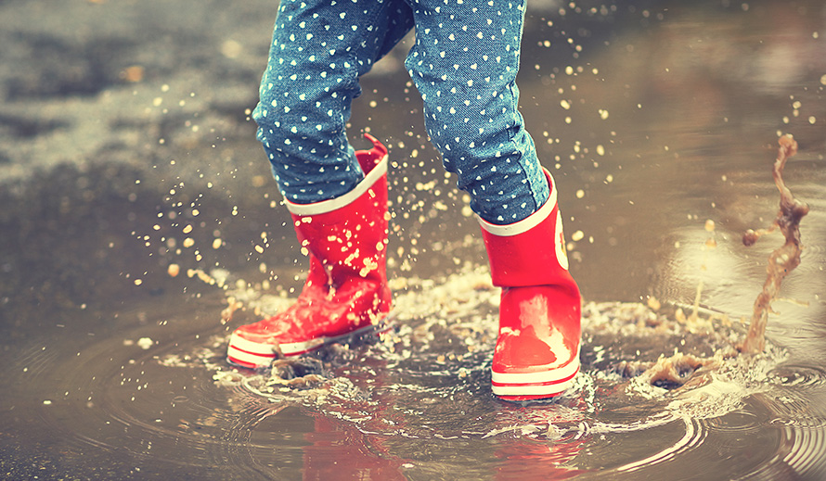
Guess the length of the red rubber boot at (x=330, y=274). Give it in m. Number only.
0.25
width of the white trim on boot at (x=342, y=198) in m? Number only.
0.01
Determine the length of the white logo on boot at (x=561, y=243). Give it in m. Number only.
0.06
